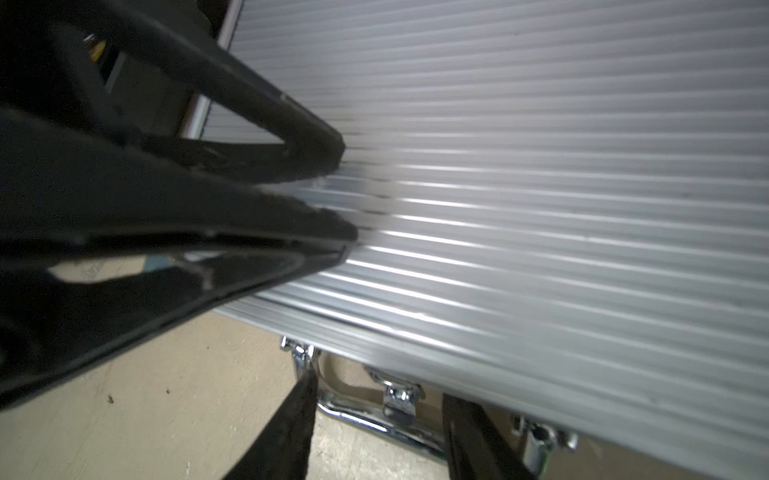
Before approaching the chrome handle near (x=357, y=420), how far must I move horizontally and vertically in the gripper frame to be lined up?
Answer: Left by 0.5in and down by 1.8in.
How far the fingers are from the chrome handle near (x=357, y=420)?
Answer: 2.0in.
